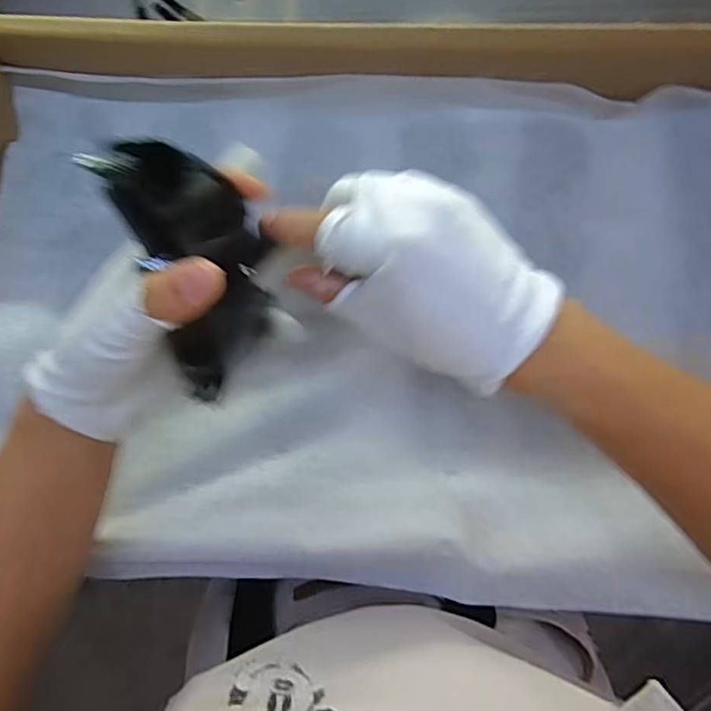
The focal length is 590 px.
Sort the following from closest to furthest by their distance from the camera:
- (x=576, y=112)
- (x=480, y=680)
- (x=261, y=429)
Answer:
(x=480, y=680)
(x=261, y=429)
(x=576, y=112)

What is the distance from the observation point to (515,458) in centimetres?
41.5

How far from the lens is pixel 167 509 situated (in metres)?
0.362

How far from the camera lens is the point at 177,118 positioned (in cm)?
41.5

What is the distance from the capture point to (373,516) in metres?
0.373

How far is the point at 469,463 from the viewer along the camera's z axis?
1.350 feet

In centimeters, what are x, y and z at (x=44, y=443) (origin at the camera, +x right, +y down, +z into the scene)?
(-14.8, 4.2, 27.2)

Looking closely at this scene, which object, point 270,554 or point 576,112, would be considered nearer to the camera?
point 270,554

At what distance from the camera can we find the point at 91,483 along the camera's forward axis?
29.6 centimetres

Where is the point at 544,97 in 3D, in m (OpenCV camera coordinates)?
(0.142, -0.195, 0.440)

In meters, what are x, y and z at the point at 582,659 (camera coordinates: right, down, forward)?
(0.146, 0.196, 0.422)

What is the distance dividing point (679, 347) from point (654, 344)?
1.7cm

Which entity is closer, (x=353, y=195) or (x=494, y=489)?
(x=353, y=195)

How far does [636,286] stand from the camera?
442 millimetres

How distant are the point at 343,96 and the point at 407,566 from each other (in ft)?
1.077

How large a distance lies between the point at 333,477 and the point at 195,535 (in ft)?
0.305

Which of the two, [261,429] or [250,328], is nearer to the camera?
[250,328]

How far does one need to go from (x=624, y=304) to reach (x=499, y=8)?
0.239 metres

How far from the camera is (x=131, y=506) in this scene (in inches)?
14.10

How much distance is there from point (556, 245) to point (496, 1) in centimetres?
19.1

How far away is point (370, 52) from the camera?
397 millimetres

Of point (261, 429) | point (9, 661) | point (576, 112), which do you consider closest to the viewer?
point (9, 661)

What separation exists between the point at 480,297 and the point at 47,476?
0.219 m
